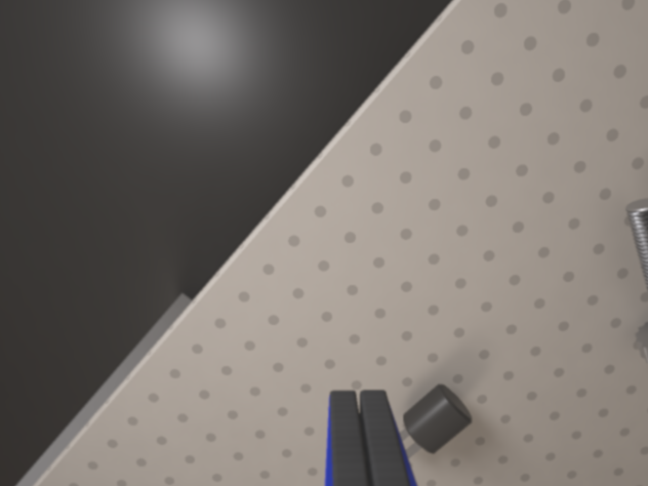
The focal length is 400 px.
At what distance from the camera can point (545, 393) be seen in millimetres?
267

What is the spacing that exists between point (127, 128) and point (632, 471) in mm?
940

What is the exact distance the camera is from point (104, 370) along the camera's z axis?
3.259ft

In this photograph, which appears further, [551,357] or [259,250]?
[551,357]

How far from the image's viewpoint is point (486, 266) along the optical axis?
0.244m

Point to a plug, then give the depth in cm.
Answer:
(435, 420), 24.3 cm

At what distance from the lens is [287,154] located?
2.852 feet

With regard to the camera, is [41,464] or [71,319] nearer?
[41,464]

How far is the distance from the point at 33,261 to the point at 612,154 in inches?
42.66

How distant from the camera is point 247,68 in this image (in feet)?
2.704

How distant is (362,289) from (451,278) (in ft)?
0.180

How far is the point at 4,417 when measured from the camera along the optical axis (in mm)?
1022

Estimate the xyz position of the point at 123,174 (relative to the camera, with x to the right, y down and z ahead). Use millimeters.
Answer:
(-436, -149, 874)

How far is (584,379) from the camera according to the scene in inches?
10.45

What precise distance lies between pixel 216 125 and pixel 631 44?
2.498 feet

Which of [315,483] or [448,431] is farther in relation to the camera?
[315,483]

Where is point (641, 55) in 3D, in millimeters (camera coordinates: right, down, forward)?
(170, -100, 215)

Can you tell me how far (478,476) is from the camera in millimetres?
284
